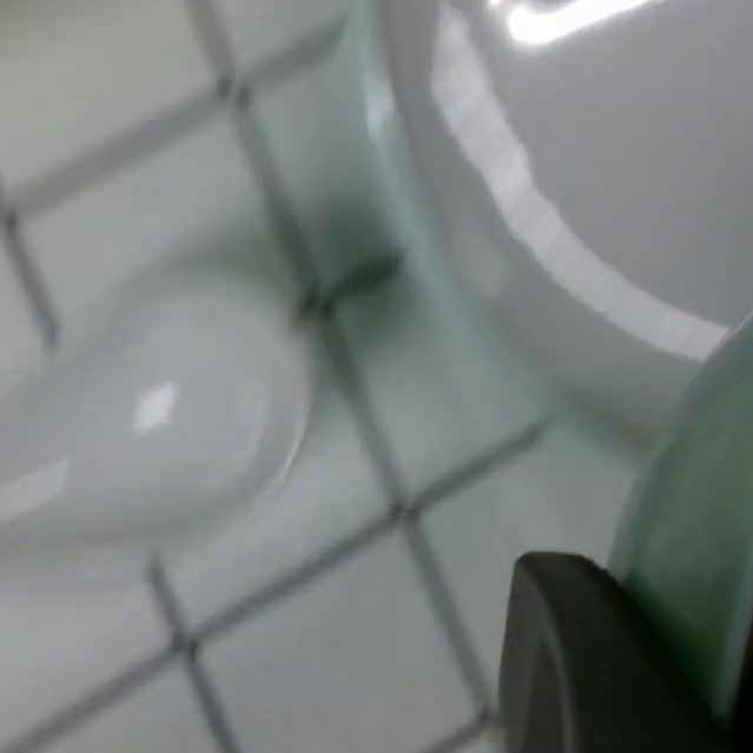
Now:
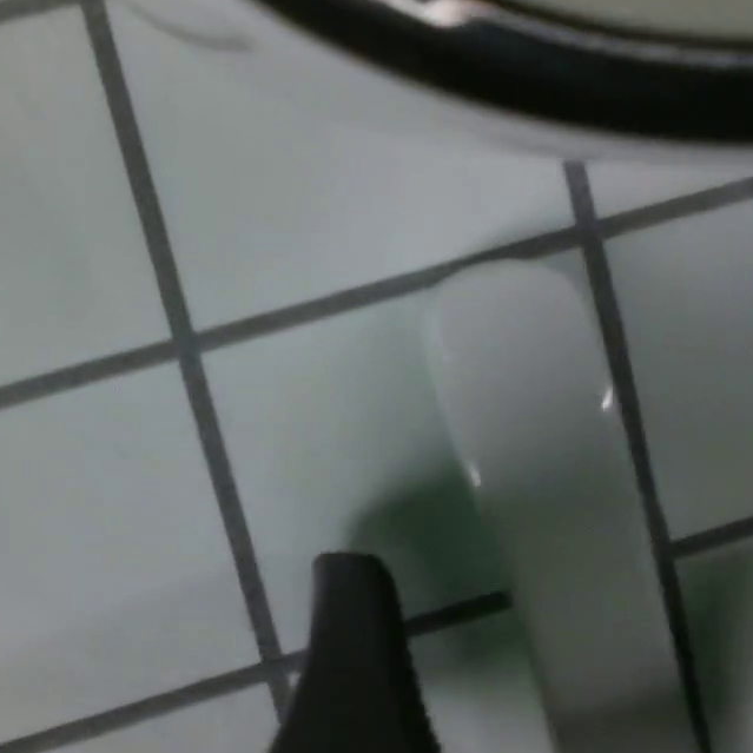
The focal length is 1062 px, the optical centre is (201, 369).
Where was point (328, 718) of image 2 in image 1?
on the gripper
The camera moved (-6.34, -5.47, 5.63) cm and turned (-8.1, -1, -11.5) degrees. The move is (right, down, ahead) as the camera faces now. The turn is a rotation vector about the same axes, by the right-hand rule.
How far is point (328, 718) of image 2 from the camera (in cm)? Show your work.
In image 1: it moves with the camera, so can't triangulate
Depth by eye ≈ 8.6 cm
